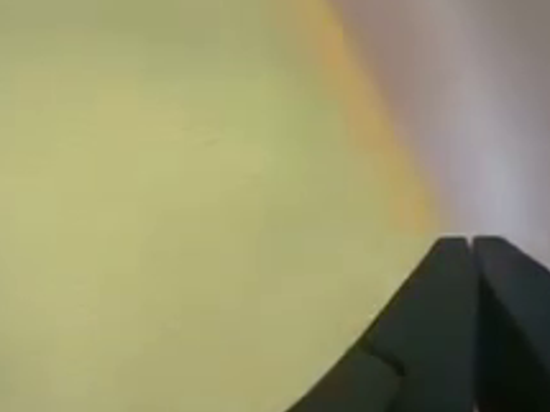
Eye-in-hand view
(1) How far is the surface at (x=26, y=211) from the surface at (x=154, y=60)?
Solution: Straight-line distance, the surface at (x=26, y=211) to the surface at (x=154, y=60): 3.6 centimeters.
(2) Where along the depth axis is the surface at (x=26, y=211), counting from the camera?
Solution: Relative to the camera, the surface at (x=26, y=211) sits at a depth of 15.8 centimeters.
(3) Along the viewing direction, how far away is the surface at (x=267, y=47)?
Solution: From the lens, the surface at (x=267, y=47) is about 16.3 centimeters away.
(4) What is the depth value of the surface at (x=425, y=223)?
Solution: From where the picture was taken, the surface at (x=425, y=223) is about 15.9 centimeters away.
(5) Compute the depth of the surface at (x=315, y=316) in camera coordinates.
Solution: In camera coordinates, the surface at (x=315, y=316) has a depth of 15.6 centimeters.
(6) For this image, determine the depth of the surface at (x=136, y=323).
Solution: The surface at (x=136, y=323) lies at roughly 15.6 centimeters from the camera.
